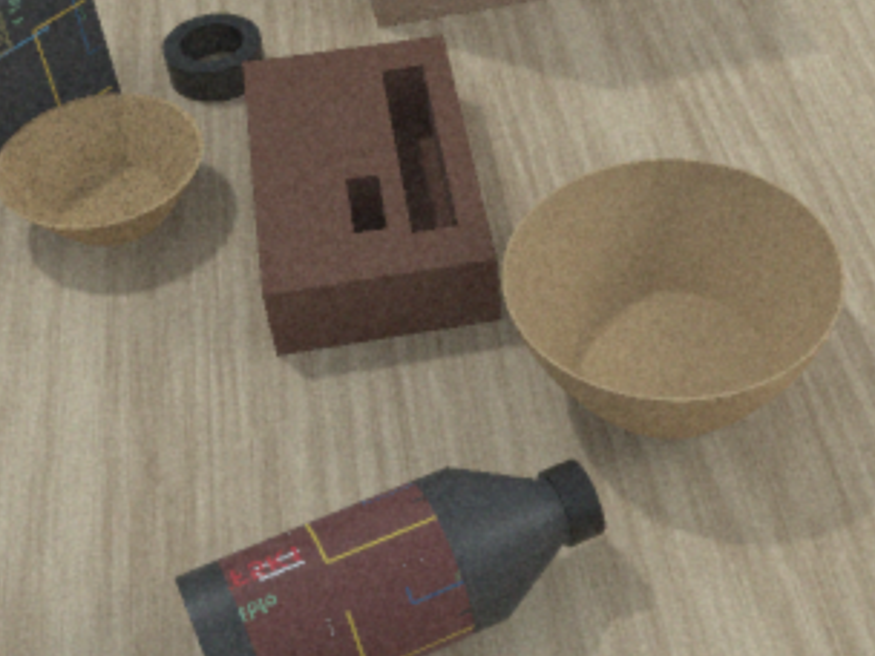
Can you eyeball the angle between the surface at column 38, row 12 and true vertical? 0 degrees
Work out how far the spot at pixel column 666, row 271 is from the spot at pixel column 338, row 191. 14.8 centimetres
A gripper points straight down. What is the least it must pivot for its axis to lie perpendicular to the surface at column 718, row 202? 68 degrees
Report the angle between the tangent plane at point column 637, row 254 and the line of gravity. 31 degrees
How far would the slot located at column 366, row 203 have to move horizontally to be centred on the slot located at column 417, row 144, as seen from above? 4.4 centimetres
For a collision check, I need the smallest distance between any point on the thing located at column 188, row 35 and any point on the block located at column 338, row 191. 2.3 centimetres
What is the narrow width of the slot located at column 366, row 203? 1.5 centimetres
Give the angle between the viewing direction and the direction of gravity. 43 degrees
